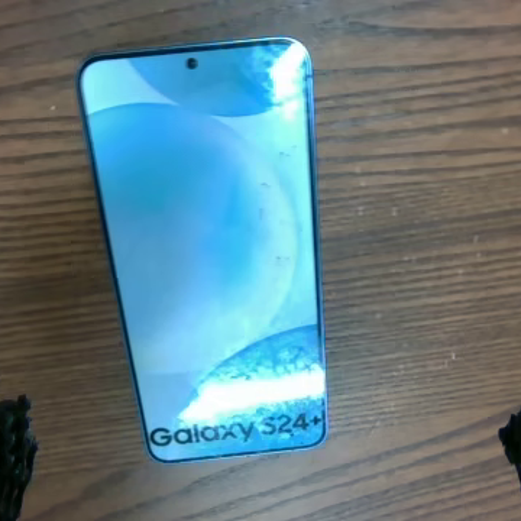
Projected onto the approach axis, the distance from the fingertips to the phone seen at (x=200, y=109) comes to 8.8cm.
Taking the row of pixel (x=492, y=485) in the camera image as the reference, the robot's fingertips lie above it.
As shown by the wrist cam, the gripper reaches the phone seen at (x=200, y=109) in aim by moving up.
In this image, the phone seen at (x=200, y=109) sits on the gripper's left.
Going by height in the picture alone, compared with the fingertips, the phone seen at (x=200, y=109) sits higher.
